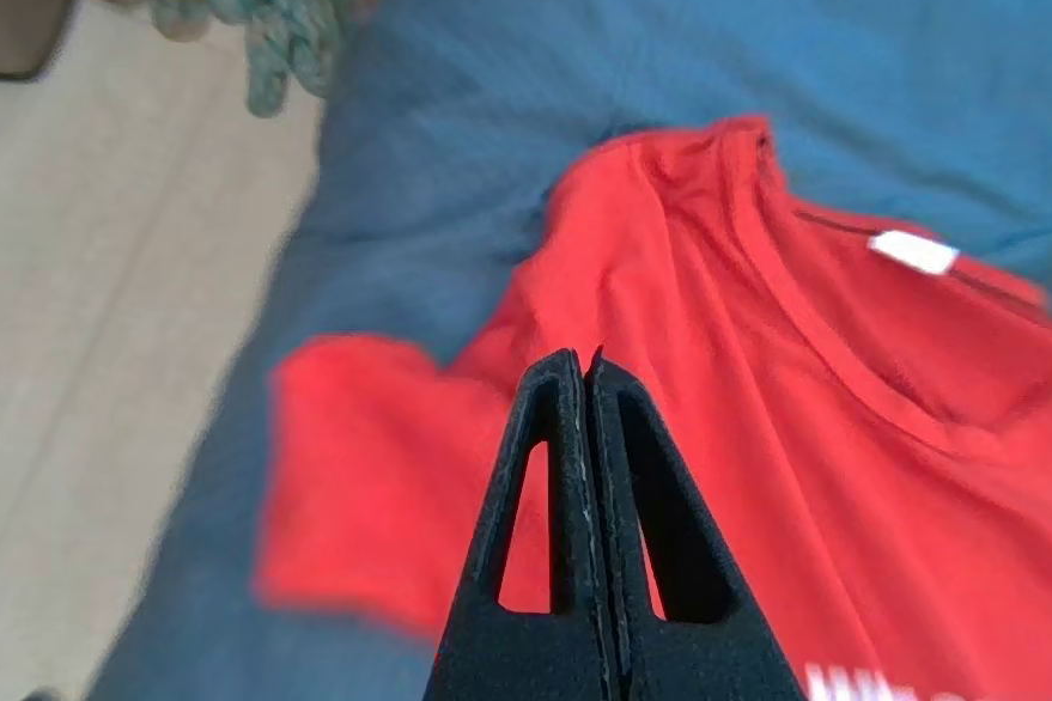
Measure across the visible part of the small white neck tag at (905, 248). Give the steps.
Real size ≈ 3.5 cm
Endpoints: (870, 237), (952, 264)
Apparent size = √((952 − 870)² + (264 − 237)²) = 86 px
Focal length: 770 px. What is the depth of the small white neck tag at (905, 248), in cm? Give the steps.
Depth = focal length × real size / apparent size = 770 × 3.5 / 86 = 31.3 cm
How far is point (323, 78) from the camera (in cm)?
106.0
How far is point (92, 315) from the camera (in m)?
0.905
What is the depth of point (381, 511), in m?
0.267
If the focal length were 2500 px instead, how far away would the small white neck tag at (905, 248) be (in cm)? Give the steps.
Depth = focal length × real size / apparent size = 2500 × 3.5 / 86 = 101.7 cm
